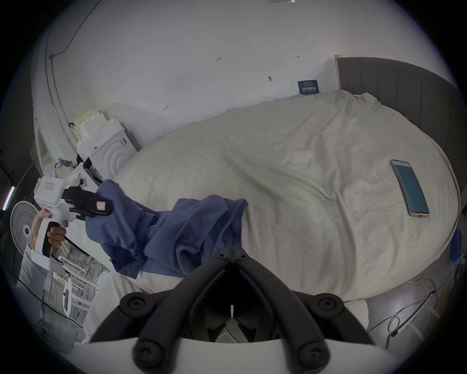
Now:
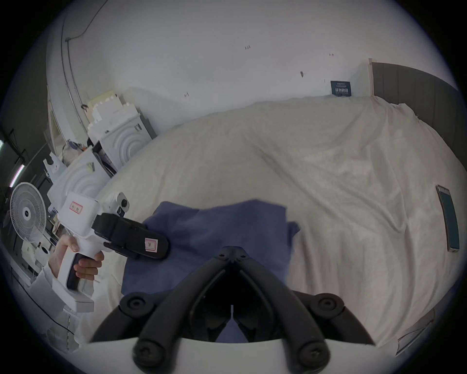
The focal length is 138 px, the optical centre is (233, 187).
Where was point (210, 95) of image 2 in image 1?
[187, 106]
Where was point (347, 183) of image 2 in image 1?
[287, 170]
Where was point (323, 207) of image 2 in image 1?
[265, 189]
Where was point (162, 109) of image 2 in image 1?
[144, 123]
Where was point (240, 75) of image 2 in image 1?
[214, 85]
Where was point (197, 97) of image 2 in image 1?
[176, 108]
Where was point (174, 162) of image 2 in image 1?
[159, 171]
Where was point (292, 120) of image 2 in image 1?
[255, 125]
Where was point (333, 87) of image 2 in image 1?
[300, 87]
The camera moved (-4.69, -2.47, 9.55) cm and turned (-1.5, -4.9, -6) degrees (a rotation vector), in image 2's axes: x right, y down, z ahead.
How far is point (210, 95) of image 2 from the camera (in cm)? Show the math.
Match in image 1: (187, 106)
Lens distortion: too large to triangulate
Depth ≈ 99.4 cm
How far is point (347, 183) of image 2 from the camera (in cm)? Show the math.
Match in image 1: (287, 170)
Lens distortion: too large to triangulate
Depth ≈ 18.6 cm
